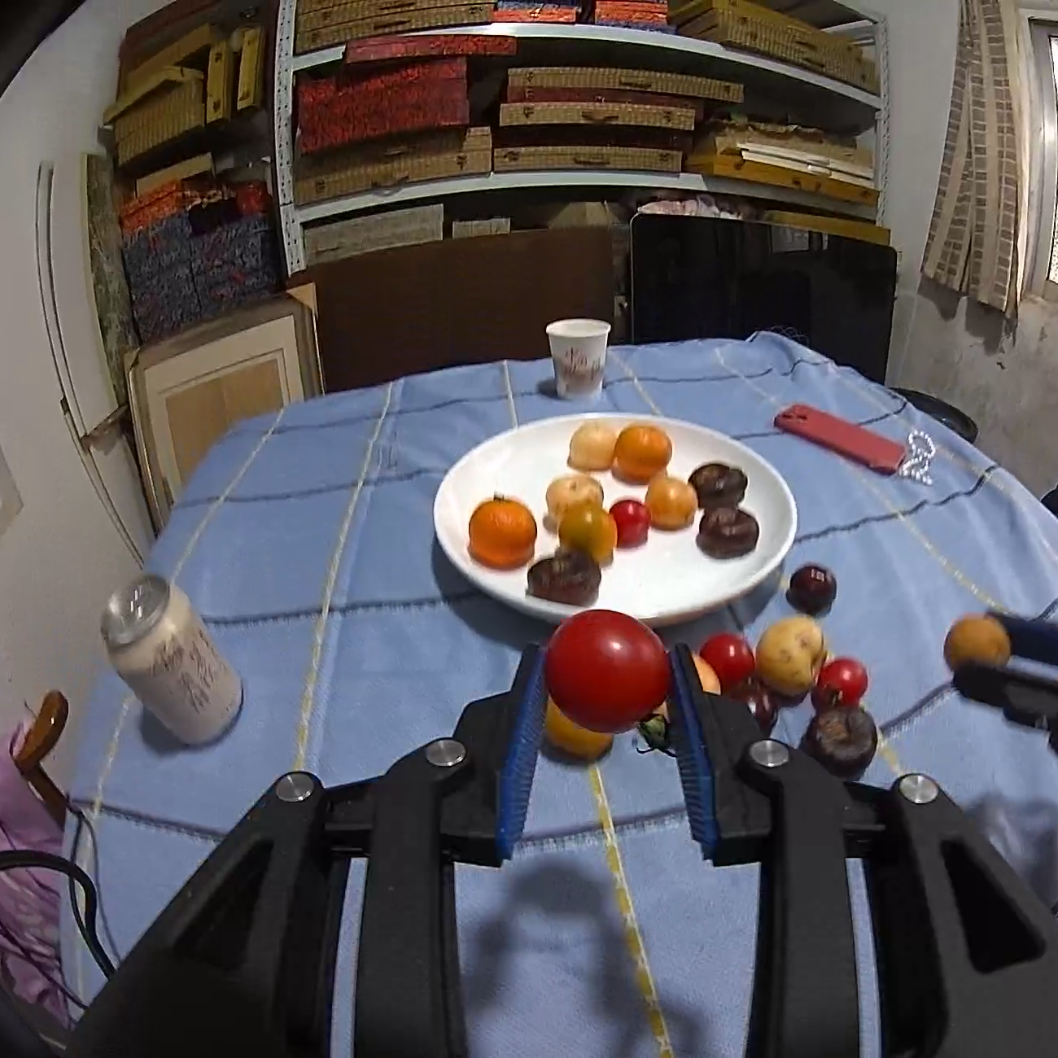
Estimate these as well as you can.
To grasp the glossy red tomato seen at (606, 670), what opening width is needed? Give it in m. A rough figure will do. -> 0.03
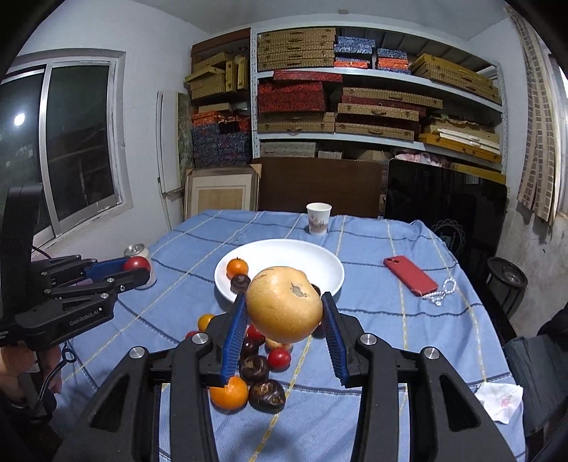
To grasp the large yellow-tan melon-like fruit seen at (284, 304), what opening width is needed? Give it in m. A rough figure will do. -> 0.04
